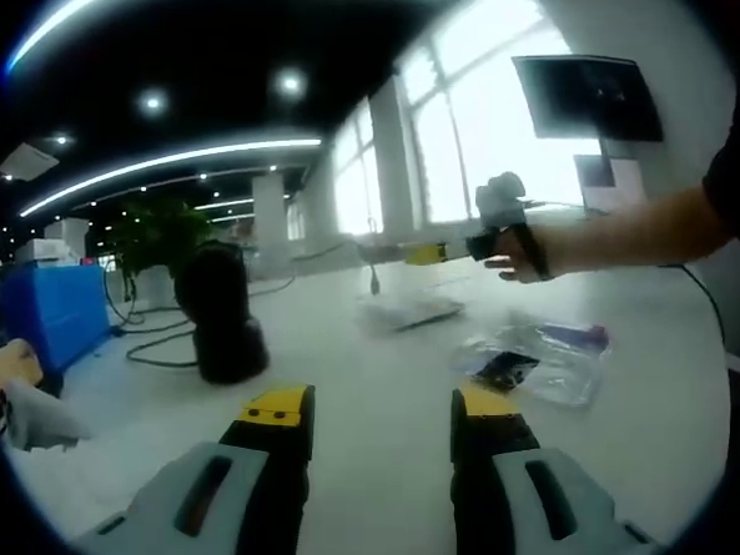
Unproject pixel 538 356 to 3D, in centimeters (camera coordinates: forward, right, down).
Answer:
(22.2, 17.2, 7.9)

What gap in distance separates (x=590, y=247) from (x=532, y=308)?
0.513ft

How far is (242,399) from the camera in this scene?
0.205m

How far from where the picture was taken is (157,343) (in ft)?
1.106

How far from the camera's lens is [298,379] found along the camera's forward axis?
24.6 cm

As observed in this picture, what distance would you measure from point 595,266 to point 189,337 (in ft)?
1.981

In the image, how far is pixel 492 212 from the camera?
1.016 feet

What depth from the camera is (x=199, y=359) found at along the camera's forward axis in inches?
9.16

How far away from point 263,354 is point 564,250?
374 millimetres

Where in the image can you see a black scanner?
(217, 314)

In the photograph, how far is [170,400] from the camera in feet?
0.613

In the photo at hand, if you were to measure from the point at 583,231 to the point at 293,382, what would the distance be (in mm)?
368

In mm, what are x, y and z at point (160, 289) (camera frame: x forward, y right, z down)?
(591, -608, 30)

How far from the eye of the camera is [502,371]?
0.697ft

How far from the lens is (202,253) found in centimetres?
21.6

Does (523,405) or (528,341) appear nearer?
(523,405)

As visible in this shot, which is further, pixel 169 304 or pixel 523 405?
pixel 169 304
